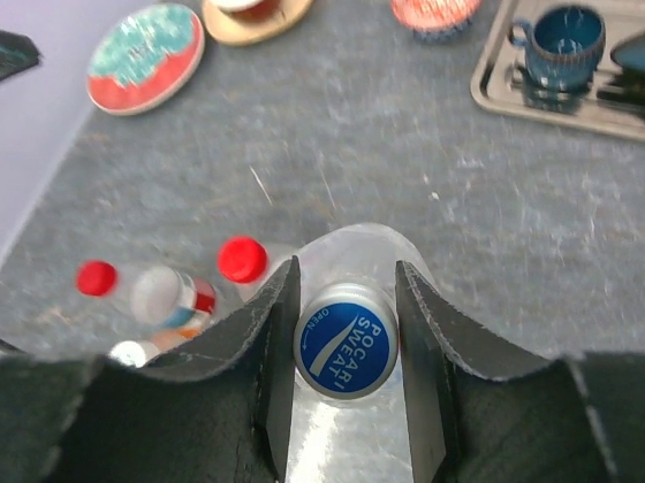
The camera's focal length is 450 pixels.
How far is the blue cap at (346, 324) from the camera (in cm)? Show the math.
Actual span ≈ 3.1 cm
Edge pixels: (346, 283), (346, 399)
Apparent span = 399 - 283 = 116 px
Distance = focal length × actual span / apparent span = 450 × 3.1 / 116 = 12.0 cm
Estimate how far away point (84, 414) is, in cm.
3.4
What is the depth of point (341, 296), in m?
0.123
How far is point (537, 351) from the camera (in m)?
0.438
